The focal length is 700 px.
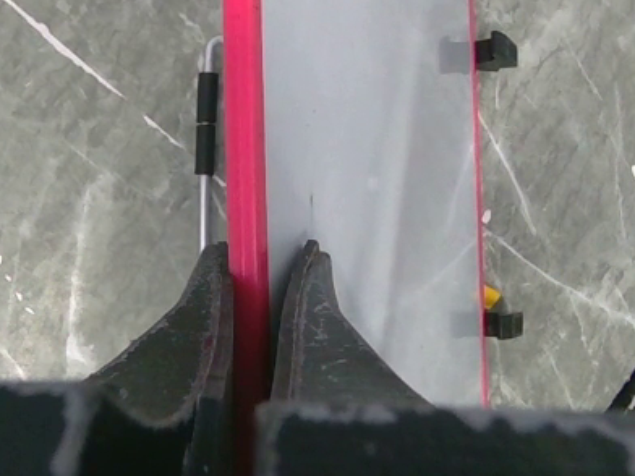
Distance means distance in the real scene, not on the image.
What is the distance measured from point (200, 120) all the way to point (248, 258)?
0.829 feet

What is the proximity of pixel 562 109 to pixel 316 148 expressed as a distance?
1.014ft

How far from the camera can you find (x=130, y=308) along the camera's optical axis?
35.7cm

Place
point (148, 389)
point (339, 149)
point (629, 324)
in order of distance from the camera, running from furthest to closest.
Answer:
1. point (629, 324)
2. point (339, 149)
3. point (148, 389)

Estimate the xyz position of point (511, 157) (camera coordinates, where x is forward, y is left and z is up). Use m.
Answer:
(0.410, -0.113, 0.047)

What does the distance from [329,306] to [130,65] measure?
0.930 feet

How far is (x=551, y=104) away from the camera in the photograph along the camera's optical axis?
1.366 ft

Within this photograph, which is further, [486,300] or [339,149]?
[486,300]

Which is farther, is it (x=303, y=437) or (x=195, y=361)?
(x=195, y=361)

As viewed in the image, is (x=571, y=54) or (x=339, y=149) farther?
(x=571, y=54)

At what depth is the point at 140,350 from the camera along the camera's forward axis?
0.090 meters

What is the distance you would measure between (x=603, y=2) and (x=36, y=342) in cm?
38.0

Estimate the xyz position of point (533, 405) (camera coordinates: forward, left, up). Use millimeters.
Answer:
(417, -126, -97)

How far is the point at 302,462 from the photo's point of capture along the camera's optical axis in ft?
0.107

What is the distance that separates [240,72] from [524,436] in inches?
3.84

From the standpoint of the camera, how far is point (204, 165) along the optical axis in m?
0.362

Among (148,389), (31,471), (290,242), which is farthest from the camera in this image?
(290,242)

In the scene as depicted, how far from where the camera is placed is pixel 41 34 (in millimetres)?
343

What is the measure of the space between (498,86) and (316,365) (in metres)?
0.355

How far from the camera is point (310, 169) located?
0.149 m

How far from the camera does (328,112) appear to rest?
0.162 m

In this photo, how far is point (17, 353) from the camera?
0.344 metres

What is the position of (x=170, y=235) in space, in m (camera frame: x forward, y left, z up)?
(0.362, 0.076, 0.002)
